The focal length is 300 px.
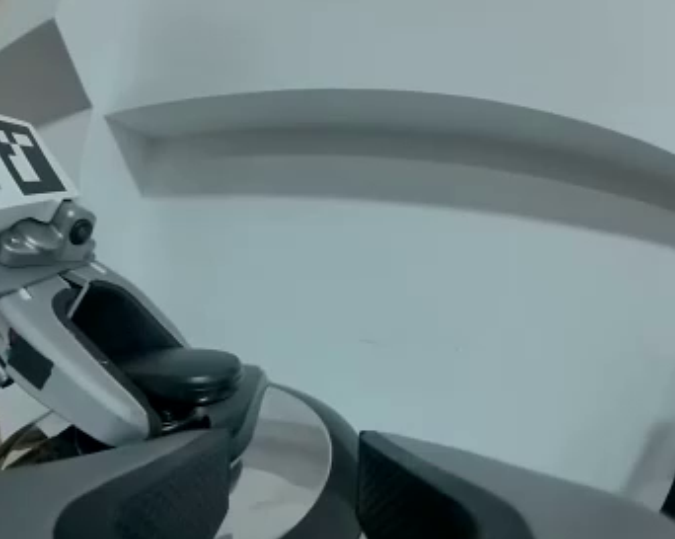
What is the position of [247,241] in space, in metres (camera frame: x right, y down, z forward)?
(-0.192, -0.061, 0.623)

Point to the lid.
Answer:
(267,474)

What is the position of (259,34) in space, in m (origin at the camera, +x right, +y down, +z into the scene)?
(-0.130, -0.439, 0.467)

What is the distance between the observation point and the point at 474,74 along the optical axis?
1.473ft

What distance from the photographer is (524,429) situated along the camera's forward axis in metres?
0.581

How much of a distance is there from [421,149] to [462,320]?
0.364 meters

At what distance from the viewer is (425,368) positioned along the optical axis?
597 mm

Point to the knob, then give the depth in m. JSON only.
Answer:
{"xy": [190, 372], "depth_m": 0.125}

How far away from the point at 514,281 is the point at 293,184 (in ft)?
1.662

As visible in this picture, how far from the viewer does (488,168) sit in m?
0.603

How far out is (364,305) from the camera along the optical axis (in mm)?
607

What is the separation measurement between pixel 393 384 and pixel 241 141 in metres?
0.626

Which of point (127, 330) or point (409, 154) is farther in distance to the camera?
point (409, 154)

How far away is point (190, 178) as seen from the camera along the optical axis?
635 millimetres

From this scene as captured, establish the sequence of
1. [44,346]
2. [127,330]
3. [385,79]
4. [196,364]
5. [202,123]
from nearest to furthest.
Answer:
1. [44,346]
2. [196,364]
3. [127,330]
4. [385,79]
5. [202,123]

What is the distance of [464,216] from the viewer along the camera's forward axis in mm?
604

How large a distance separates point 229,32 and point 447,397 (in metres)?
0.851

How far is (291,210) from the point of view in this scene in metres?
0.621

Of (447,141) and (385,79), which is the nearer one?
(385,79)
